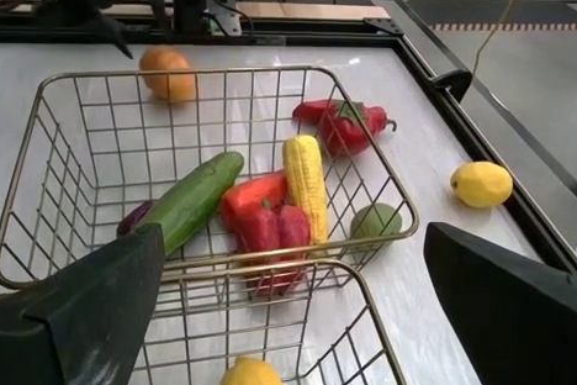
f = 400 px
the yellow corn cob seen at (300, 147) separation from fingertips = 298 mm
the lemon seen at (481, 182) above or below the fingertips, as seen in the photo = above
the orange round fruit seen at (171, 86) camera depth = 514 mm
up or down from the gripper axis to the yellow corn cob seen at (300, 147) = down
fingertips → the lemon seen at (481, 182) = 409 mm
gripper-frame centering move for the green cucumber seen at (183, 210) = left: 80 mm / down: 104 mm
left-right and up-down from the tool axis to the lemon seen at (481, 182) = right: 236 mm / down: 108 mm
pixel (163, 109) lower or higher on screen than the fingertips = higher
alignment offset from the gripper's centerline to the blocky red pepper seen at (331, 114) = right: 75 mm / down: 46 mm
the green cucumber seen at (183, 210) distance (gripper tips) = 270 mm
